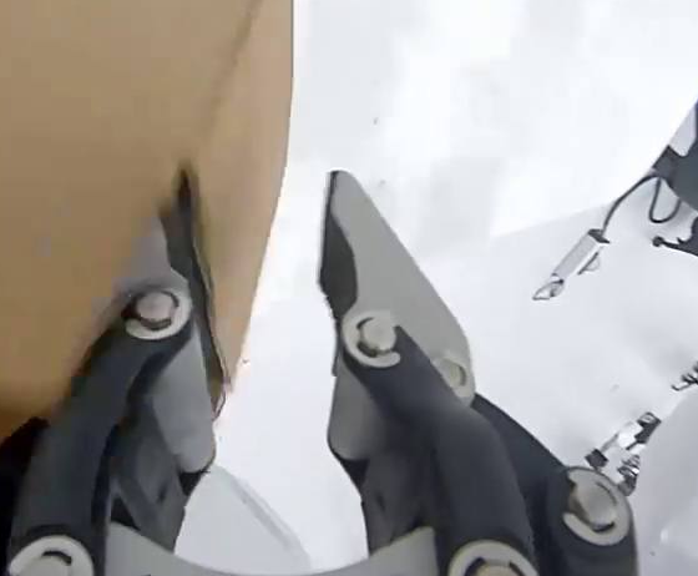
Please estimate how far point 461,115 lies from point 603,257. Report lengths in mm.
About 2924 mm, straight-line.
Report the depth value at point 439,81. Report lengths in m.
That's 0.339 m.
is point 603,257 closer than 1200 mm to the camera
Nope.
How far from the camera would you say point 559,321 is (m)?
The camera is 3.444 m from point 559,321.
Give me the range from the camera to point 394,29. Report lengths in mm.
I'd estimate 290 mm.
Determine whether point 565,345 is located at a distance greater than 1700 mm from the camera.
Yep.
